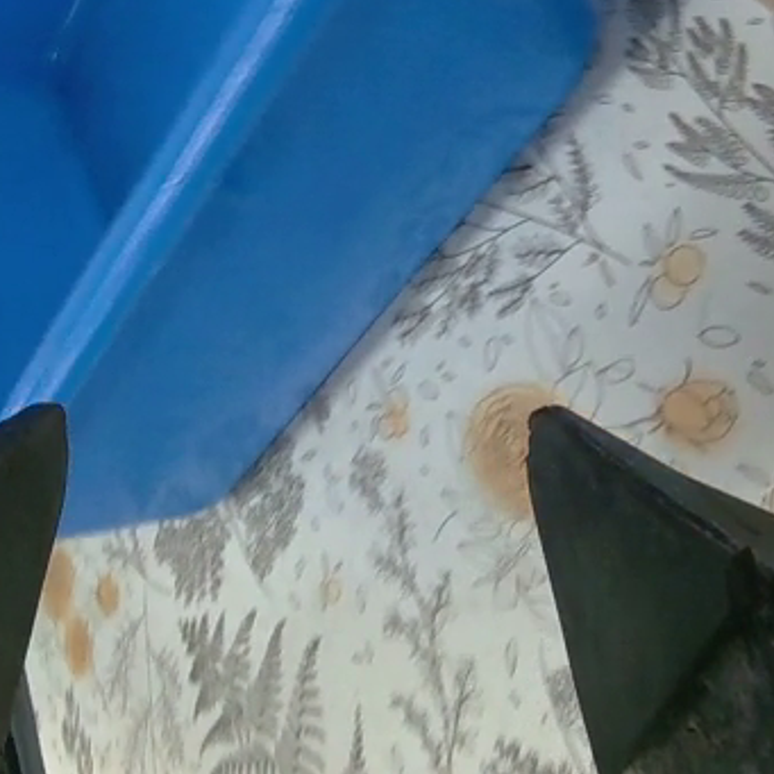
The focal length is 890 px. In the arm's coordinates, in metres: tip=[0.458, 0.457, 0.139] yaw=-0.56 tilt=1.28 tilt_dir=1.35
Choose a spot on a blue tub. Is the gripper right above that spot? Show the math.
Blue tub: pixel (194, 41)
Where the gripper would land: (664, 464)
Error right in the image ≈ -0.211 m
Error up in the image ≈ 0.218 m
Image right, in the arm's axes = (cos(yaw), sin(yaw)) = (cos(-0.56), sin(-0.56)) = (0.847, -0.531)
Image up, in the arm's axes = (-sin(yaw), cos(yaw)) = (0.531, 0.847)
Move = error right · image right + error up · image up = -0.211 · (0.847, -0.531) + 0.218 · (0.531, 0.847) = (-0.063, 0.297) m
Goal = tip + move = (0.458, 0.457) + (-0.063, 0.297) = (0.395, 0.754) m
Distance to move = √((-0.063)² + 0.297²) = 0.304 m
Lined up (within 0.02 m)? 0.304 ≥ 0.02, so no
